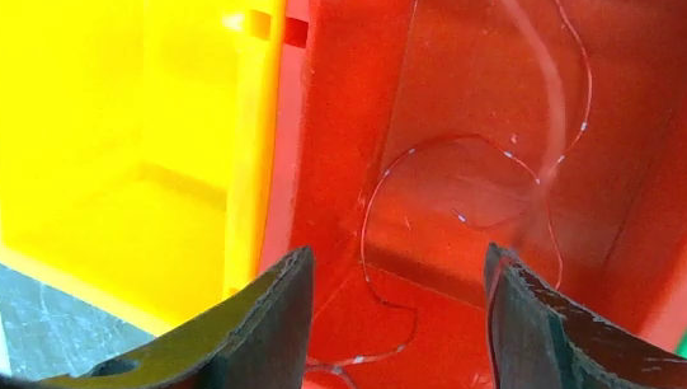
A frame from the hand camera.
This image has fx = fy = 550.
- Which is the closer of the two, point (121, 220) or point (348, 158)? Reply in plain English.
- It looks like point (348, 158) is nearer.
- Which would the camera see as farther away: point (180, 310) or point (627, 310)? Reply in plain English.
- It would be point (180, 310).
- Guess how far point (432, 184) is from the lens. Reply in plain English.
- 0.225 meters or so.
- delta depth point (446, 270) vs point (586, 74)? Reply in plain English.
- Estimated 0.054 meters.
- Give an estimate of the distance between point (121, 220) and point (348, 158). Reply in plain English.
- 0.115 meters or so.
